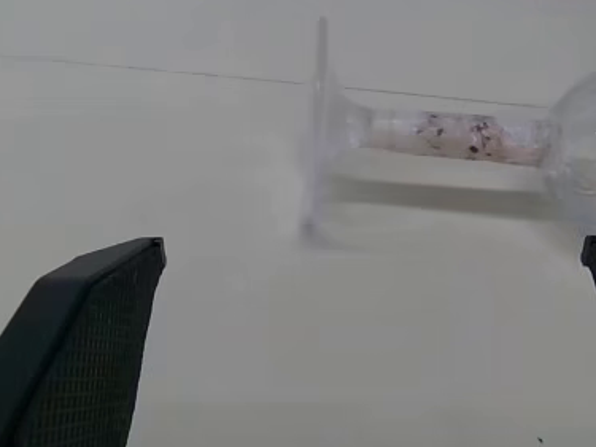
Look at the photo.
Say the depth of the point at (83, 191).
1. 104 mm
2. 68 mm
3. 159 mm
4. 244 mm
-> 4.
depth from camera for the point at (448, 120)
1. 223 mm
2. 107 mm
-> 1.
between the point at (102, 444) and the point at (323, 239) which is further from camera
1. the point at (102, 444)
2. the point at (323, 239)
-> 2.
Check which of the point at (387, 288) and the point at (291, 185) is farther from the camera.
1. the point at (387, 288)
2. the point at (291, 185)
-> 2.
Can you tell how far the point at (85, 439) is from the camera?
1. 72 mm
2. 118 mm
-> 1.
